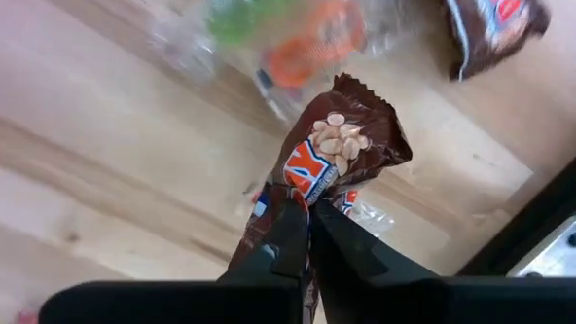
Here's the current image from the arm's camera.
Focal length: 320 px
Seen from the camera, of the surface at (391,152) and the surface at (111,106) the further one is the surface at (111,106).
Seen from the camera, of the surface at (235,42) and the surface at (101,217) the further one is the surface at (101,217).
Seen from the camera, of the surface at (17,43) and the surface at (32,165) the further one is the surface at (32,165).
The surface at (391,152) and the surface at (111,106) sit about 12.4 cm from each other.
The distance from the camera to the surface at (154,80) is 14.1 cm.
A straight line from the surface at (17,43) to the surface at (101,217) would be 8.8 cm long.
